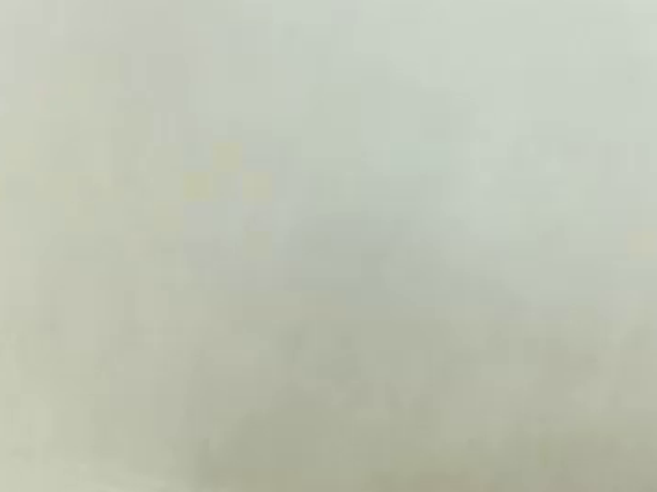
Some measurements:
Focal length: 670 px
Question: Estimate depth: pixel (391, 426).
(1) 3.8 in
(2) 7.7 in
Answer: 1

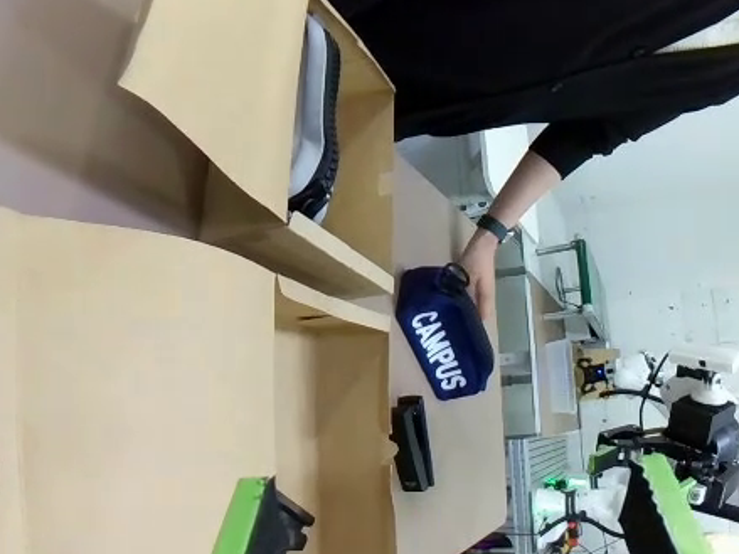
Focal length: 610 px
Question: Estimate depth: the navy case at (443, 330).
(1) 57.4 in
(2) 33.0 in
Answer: 2

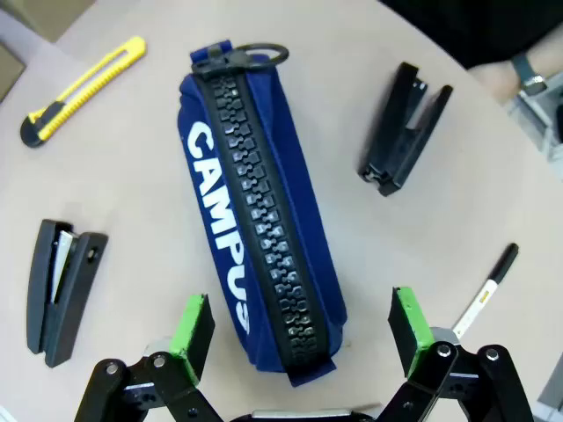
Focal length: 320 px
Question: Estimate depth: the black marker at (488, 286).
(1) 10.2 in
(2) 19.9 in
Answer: 1

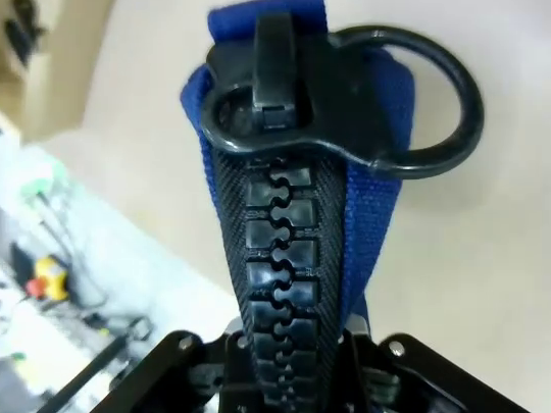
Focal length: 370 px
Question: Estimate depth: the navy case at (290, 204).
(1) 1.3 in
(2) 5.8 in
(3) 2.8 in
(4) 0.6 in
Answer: 3

